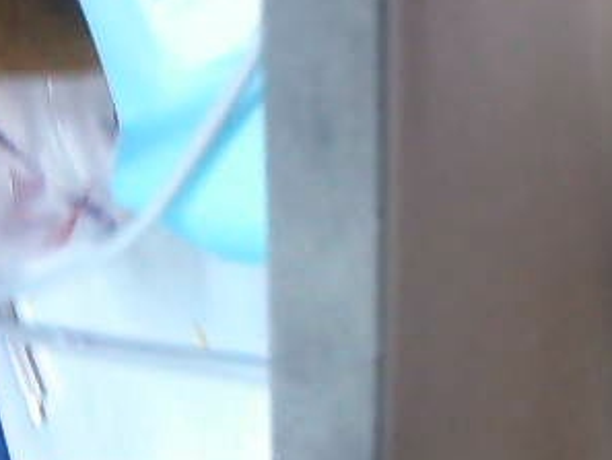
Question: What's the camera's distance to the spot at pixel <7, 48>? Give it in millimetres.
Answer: 212 mm

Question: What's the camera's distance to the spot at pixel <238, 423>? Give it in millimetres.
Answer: 290 mm

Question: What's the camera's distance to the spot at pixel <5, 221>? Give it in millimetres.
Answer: 259 mm

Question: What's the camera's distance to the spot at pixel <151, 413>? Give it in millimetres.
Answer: 343 mm

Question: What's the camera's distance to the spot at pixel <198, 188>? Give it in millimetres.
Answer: 183 mm

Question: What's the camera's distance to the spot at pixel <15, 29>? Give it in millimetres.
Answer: 208 mm

